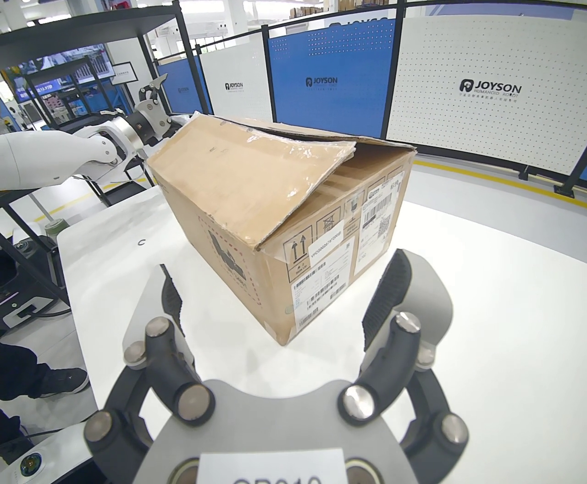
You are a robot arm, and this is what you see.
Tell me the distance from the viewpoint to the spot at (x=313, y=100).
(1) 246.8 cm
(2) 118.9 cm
1
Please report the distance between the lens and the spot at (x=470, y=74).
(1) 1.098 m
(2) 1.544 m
2
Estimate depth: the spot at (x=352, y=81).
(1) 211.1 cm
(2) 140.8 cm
1
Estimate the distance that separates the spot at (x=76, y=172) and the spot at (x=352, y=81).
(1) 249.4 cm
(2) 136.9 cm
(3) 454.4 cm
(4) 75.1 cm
1
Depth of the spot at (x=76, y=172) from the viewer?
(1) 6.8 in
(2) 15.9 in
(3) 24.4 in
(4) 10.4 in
2
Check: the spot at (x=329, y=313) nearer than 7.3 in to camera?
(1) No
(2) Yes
1
